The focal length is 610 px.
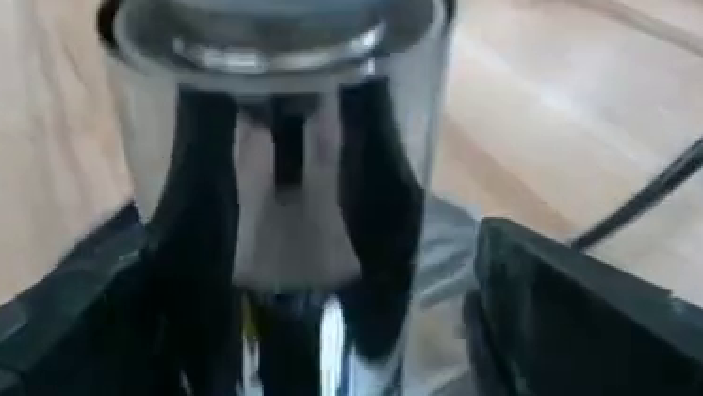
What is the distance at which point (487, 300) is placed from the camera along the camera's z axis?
10.8cm

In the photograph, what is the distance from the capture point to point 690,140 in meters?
0.19

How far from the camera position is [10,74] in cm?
21.2

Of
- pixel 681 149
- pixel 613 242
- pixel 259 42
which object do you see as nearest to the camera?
pixel 259 42

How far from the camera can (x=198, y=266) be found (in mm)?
73

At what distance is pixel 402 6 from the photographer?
0.07m

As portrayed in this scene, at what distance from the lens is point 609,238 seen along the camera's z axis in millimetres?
159

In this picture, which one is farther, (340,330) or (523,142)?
(523,142)

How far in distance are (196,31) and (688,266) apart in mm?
134

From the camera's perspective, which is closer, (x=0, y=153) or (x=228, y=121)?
(x=228, y=121)

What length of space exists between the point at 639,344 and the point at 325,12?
50 mm

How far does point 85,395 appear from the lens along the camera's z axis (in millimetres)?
69

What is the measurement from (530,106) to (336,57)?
0.16 m

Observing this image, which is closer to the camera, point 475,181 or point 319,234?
point 319,234

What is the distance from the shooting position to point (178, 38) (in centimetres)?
6.1

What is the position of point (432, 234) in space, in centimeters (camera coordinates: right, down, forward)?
(1.9, 0.9, 15.7)

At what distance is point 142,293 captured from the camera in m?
0.09

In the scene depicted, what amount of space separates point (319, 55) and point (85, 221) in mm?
117

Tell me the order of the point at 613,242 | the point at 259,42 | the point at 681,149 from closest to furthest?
the point at 259,42 < the point at 613,242 < the point at 681,149

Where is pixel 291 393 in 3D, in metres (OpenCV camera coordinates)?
(-0.008, 0.026, 0.083)

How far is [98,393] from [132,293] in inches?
0.56

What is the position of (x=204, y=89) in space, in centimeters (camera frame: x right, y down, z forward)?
(-1.5, -1.1, 5.9)
